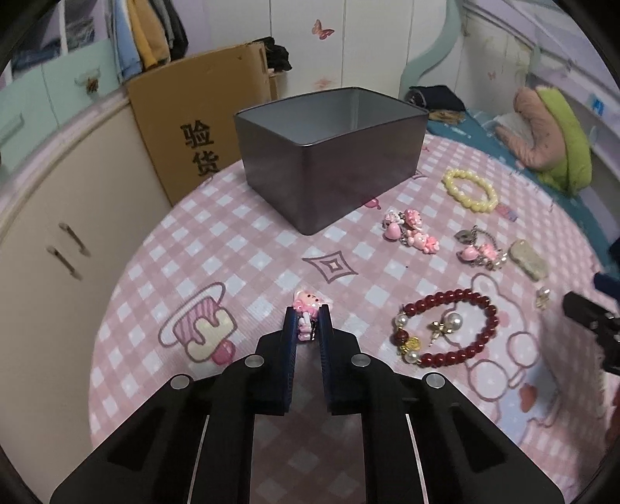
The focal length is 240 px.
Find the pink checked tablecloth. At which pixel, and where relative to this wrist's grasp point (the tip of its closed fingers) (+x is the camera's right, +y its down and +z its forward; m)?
(240, 248), offset (-0.045, -0.042, 0.034)

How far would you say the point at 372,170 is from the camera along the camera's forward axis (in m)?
0.165

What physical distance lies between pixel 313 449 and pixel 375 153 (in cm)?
18.3

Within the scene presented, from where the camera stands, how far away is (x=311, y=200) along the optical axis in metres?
0.145

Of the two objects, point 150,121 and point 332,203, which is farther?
point 150,121

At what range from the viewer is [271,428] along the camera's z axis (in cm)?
9.5

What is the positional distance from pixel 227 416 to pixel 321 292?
98 mm

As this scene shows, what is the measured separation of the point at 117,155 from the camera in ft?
1.750

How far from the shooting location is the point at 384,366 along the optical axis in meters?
0.071

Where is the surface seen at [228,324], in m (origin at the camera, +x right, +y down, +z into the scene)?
(-0.044, 0.038, 0.130)

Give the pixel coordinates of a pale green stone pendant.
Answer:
(529,259)

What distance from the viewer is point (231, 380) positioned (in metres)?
0.066

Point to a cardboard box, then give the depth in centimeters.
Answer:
(202, 120), 63.5 centimeters

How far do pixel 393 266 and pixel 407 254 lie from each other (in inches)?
0.64

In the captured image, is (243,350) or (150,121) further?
(150,121)

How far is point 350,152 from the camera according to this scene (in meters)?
0.136

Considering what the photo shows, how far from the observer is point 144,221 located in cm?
72.8

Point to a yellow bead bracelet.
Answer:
(471, 190)

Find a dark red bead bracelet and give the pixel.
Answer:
(446, 330)

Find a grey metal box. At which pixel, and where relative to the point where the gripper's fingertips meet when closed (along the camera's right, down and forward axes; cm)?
[333,159], offset (1.7, -9.3, 0.1)

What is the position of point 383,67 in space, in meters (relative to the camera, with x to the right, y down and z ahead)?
(0.471, -1.151, 1.048)

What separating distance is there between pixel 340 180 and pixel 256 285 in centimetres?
8.5

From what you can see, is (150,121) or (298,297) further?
(150,121)
